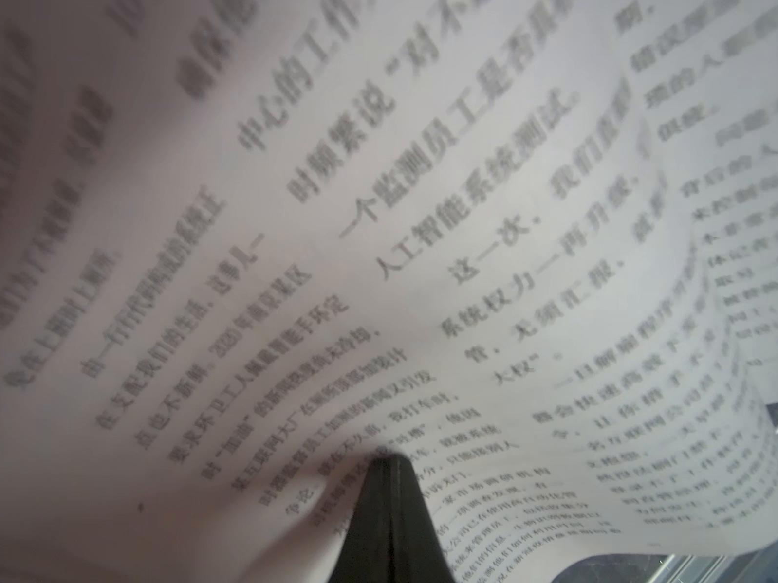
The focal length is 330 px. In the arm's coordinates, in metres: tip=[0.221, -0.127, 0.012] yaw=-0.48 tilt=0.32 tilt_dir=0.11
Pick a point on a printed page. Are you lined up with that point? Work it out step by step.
Printed page: pixel (746, 79)
Going straight down, the gripper lands at: (391, 472)
Offset right in the image: about 0.079 m
Offset up in the image: about 0.097 m
Image right, in the arm's axes = (cos(yaw), sin(yaw)) = (cos(-0.48), sin(-0.48)) = (0.887, -0.462)
Image up, in the arm's axes = (-sin(yaw), cos(yaw)) = (0.462, 0.887)
Move = offset right * image right + offset up * image up = 0.079 * (0.887, -0.462) + 0.097 * (0.462, 0.887) = (0.115, 0.050) m
Target = tip + move = (0.221, -0.127) + (0.115, 0.050) = (0.336, -0.077) m
Distance to move = sqrt(0.115^2 + 0.050^2) = 0.125 m
Lined up (within 0.02 m)? 0.125 >= 0.02, so no
